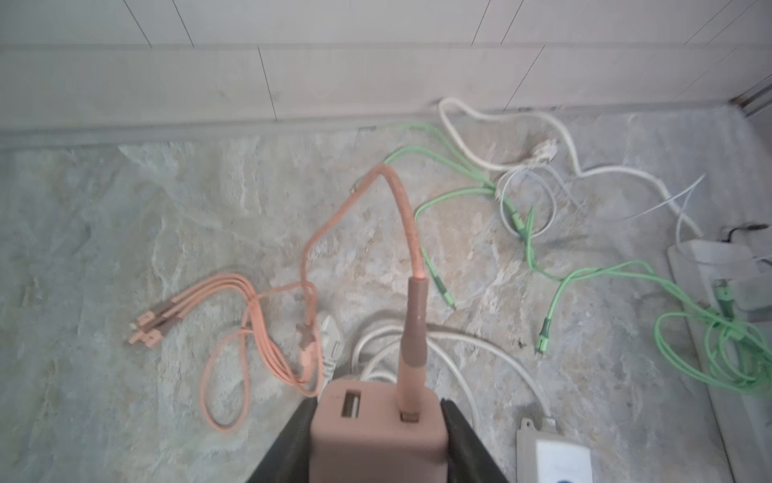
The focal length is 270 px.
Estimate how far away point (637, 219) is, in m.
0.344
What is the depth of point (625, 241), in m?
0.331
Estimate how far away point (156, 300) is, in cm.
24.9
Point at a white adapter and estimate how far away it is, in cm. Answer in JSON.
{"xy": [553, 460], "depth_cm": 23.8}
